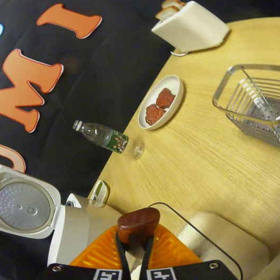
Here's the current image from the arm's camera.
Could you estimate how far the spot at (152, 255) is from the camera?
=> 8.3 cm
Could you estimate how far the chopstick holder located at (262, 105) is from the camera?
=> 21.1 cm
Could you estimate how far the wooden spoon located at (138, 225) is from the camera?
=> 9.9 cm
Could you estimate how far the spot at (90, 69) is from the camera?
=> 62.0 cm
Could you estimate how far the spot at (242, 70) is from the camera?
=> 17.8 cm
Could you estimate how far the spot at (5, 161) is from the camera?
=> 63.0 cm
